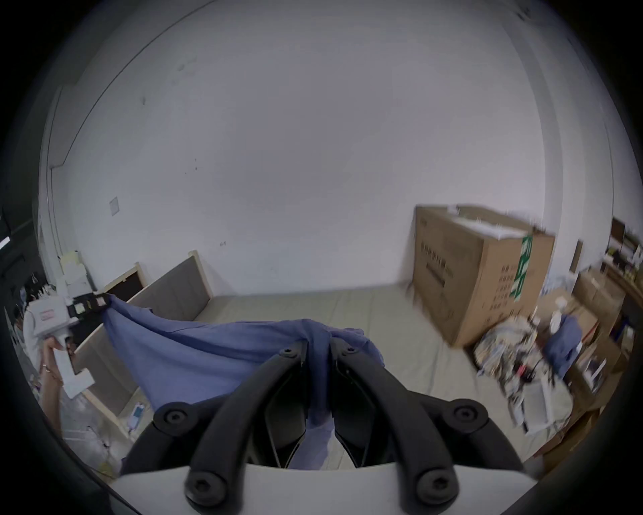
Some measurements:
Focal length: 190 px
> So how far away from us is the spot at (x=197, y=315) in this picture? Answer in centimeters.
115 cm or so.
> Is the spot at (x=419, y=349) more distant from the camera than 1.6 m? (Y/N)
N
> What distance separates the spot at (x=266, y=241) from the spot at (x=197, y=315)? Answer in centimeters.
Roughly 75 cm.
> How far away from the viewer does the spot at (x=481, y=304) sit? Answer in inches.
I'd say 21 in.
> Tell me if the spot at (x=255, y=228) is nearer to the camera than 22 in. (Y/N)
N
